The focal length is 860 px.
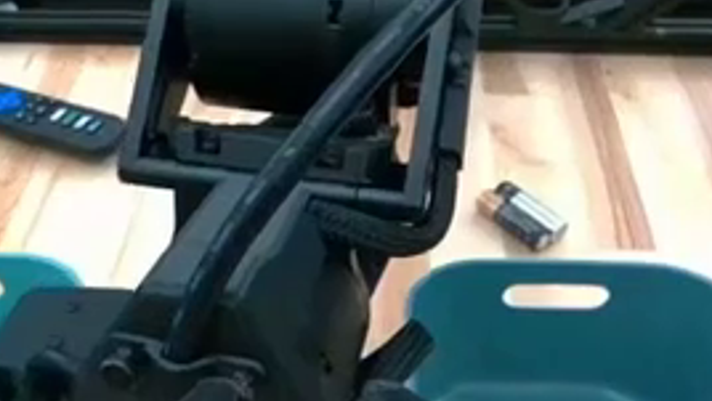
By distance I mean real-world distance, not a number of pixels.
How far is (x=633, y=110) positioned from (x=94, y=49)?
1.342 feet

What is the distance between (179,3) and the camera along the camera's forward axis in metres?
0.22

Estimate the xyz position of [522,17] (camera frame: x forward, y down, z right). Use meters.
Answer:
(0.700, -0.139, 0.123)

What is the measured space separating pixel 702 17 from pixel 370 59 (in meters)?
0.59

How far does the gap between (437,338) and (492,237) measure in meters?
0.14

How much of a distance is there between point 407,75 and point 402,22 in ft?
0.13

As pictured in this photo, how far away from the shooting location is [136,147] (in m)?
0.22

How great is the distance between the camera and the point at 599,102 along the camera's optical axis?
2.124 ft

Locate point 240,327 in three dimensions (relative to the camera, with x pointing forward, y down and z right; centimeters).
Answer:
(17.0, 2.5, -2.3)

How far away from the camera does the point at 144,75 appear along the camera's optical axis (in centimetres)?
22.1

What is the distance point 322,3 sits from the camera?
21.1 cm

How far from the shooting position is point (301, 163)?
17.9 centimetres

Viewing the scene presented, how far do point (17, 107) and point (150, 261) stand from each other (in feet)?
0.58

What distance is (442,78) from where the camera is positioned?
217 mm

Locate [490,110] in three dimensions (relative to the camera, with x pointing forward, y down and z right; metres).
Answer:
(0.638, -0.063, 0.091)

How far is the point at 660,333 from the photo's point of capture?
0.42 metres

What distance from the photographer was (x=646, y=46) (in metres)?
0.69
